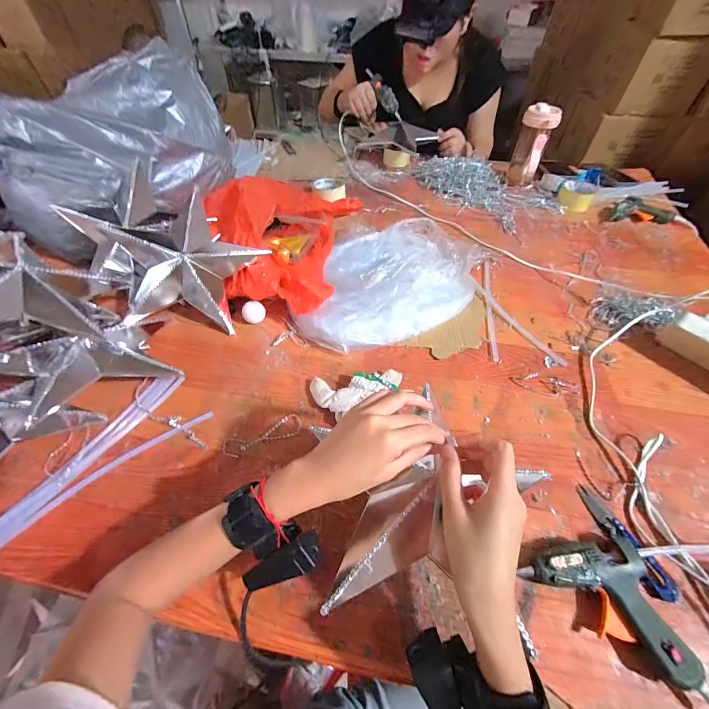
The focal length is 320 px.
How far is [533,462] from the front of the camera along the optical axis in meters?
0.433

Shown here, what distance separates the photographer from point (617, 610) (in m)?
0.315

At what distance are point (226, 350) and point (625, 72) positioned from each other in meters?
1.849

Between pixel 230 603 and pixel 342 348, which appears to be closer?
pixel 230 603

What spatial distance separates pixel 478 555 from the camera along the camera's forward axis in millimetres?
227

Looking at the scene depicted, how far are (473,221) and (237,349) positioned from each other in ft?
2.159

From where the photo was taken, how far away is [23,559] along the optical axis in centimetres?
36.0

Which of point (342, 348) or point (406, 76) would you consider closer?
point (342, 348)

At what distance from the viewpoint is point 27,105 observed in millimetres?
557

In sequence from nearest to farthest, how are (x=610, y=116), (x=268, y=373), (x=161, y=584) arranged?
1. (x=161, y=584)
2. (x=268, y=373)
3. (x=610, y=116)

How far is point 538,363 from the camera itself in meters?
0.539

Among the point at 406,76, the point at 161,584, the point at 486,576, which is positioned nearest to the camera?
the point at 486,576

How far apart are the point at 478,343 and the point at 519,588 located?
0.345 meters

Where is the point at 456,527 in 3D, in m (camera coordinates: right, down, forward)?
(0.077, 0.131, 0.244)

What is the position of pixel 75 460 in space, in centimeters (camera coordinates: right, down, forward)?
(-35.9, 13.6, 41.6)

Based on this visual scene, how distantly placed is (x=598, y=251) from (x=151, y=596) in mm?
992

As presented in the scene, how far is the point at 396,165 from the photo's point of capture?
1.016 metres

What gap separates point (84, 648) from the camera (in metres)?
0.223

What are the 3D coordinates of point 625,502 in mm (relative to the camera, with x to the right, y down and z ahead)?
(336, 183, 401)

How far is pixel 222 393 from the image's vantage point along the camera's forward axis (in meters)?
0.493

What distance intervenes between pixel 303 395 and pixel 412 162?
0.886 meters

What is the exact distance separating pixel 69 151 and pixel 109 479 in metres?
0.599

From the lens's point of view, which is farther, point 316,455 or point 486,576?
point 316,455
